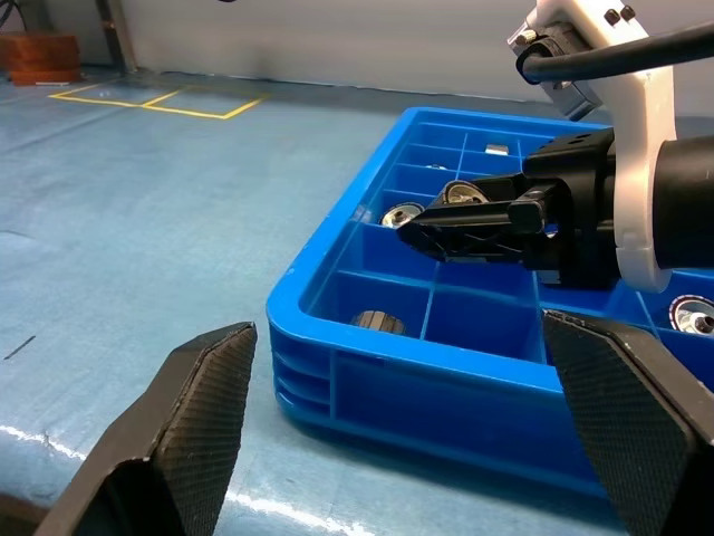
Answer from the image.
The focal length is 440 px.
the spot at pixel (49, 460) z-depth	0.211 metres.
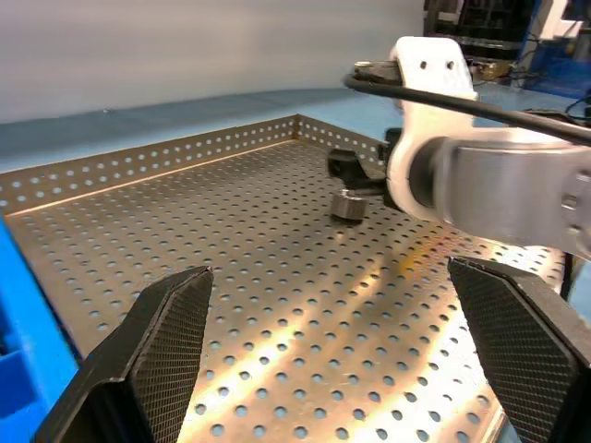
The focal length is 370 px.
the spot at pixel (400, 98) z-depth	0.202 metres.
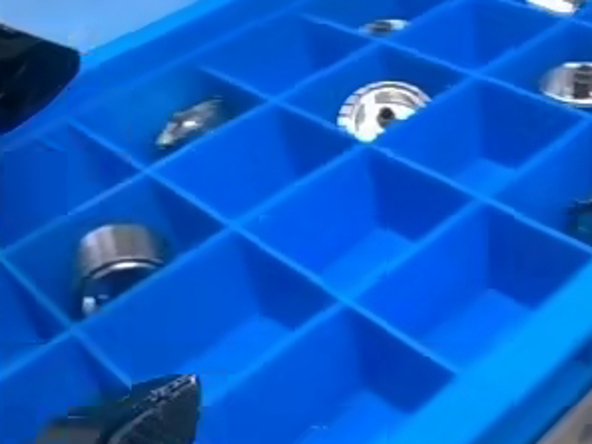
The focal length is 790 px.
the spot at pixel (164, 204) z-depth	0.292 metres.
